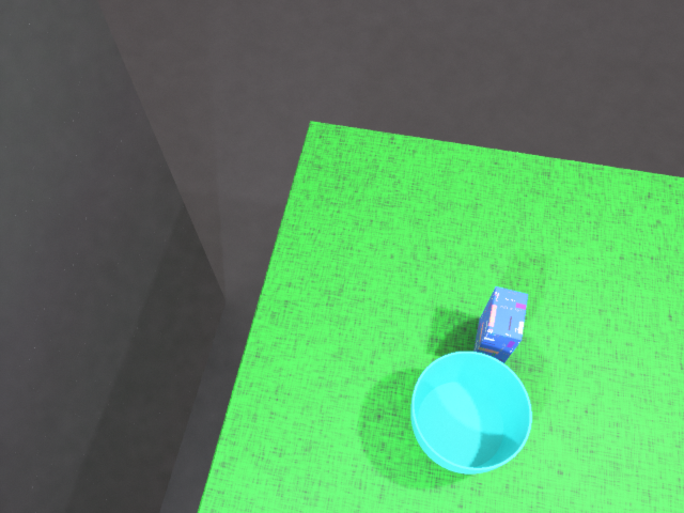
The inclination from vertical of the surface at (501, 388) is 10 degrees.
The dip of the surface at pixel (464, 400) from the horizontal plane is 0 degrees.
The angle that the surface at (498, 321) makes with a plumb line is 90 degrees.
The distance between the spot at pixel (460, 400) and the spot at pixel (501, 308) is 11.5 cm.
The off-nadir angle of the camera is 28 degrees.
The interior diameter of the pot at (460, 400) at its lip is 11.0 cm.
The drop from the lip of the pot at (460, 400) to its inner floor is 6.6 cm.
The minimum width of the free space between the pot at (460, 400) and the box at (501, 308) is 1.8 cm.
